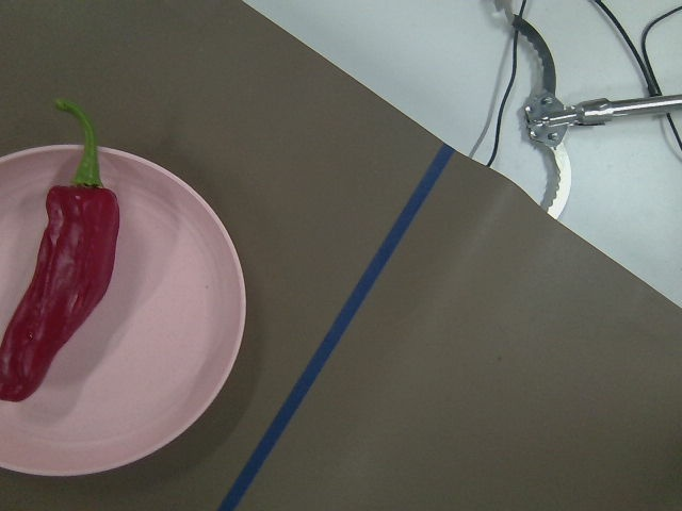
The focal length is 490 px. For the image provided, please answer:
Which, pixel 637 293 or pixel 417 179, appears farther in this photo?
pixel 637 293

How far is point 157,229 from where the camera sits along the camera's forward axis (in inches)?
12.88

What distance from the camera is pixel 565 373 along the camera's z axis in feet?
1.258

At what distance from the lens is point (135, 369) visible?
323mm

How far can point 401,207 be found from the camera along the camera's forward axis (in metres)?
0.363

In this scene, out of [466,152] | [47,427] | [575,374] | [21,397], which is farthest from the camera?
[466,152]

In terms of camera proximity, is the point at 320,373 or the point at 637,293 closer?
the point at 320,373

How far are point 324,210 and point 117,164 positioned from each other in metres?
0.137

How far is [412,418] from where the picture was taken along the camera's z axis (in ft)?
1.184

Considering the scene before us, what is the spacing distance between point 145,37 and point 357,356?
263 millimetres

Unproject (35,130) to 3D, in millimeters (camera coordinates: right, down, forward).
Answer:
(-198, -83, 319)

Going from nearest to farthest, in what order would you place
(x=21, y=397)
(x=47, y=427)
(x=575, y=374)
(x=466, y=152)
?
(x=21, y=397) → (x=47, y=427) → (x=575, y=374) → (x=466, y=152)

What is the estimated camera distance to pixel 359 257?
0.356m

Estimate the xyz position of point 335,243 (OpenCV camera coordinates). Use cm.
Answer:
(-0.4, -1.0, 35.3)

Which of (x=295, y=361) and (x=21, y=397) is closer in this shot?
(x=21, y=397)

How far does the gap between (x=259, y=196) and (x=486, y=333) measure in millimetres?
196

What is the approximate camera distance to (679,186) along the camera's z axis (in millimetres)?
522

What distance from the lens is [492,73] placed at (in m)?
0.488

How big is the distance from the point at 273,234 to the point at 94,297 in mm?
119

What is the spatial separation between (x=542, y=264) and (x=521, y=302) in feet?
0.113

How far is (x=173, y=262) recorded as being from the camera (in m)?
0.329

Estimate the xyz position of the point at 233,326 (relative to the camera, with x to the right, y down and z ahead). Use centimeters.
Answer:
(-6.9, 4.4, 31.7)

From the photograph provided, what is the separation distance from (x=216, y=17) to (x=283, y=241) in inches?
6.35
